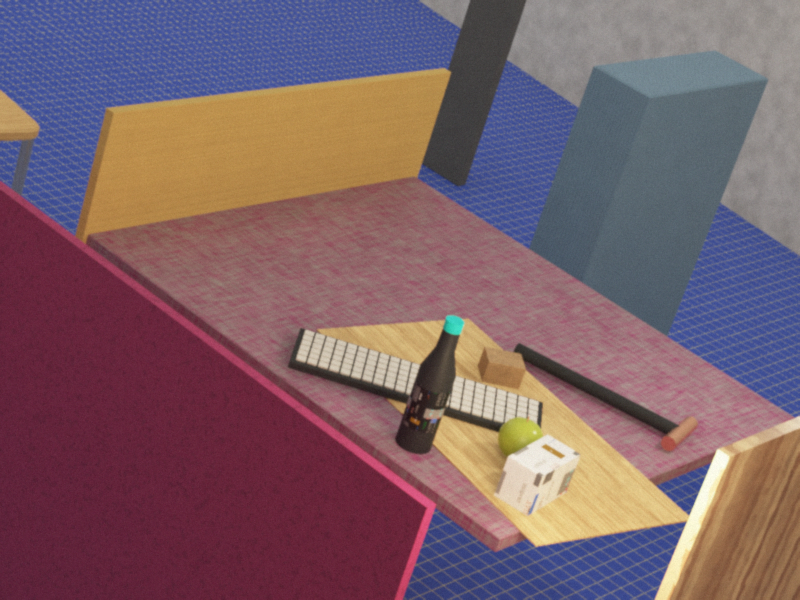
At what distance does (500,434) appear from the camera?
328.7cm

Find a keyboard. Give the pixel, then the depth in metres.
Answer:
[400,379], 3.402 metres

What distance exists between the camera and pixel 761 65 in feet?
22.38

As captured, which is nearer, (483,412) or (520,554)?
(483,412)

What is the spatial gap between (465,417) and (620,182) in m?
1.43

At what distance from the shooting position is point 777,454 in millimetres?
2915

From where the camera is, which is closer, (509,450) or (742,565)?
(742,565)

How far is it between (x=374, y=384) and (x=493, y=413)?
20.6 centimetres

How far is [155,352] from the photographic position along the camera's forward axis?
10.338 feet

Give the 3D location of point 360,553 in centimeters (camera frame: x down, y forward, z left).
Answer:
(36.5, 293.5, 5.7)

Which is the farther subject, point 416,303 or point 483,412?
point 416,303

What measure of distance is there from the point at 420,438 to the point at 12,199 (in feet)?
2.53

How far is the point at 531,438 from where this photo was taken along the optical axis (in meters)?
3.27

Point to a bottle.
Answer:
[430,392]

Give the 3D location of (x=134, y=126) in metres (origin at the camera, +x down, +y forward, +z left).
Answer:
(-0.301, 3.534, 0.460)

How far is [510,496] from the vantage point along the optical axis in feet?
10.40

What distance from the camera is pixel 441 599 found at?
436.0 cm

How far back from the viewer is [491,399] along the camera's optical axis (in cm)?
343.2

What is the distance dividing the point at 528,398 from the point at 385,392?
0.27 metres
